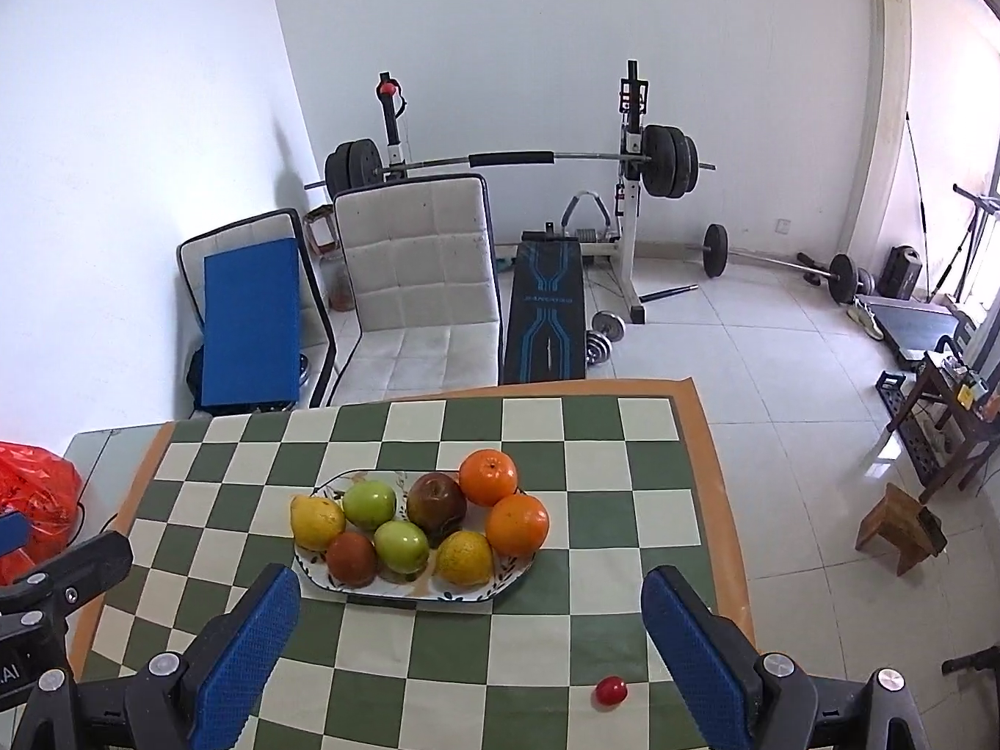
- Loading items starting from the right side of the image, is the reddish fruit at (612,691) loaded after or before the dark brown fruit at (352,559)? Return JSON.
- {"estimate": "before"}
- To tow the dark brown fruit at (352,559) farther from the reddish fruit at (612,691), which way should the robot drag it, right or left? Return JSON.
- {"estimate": "left"}
